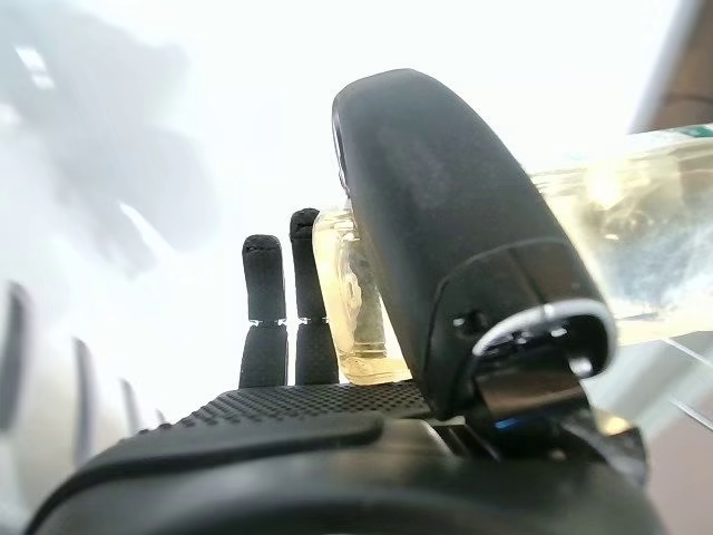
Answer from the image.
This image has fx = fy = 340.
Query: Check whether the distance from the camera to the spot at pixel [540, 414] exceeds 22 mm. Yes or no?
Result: Yes
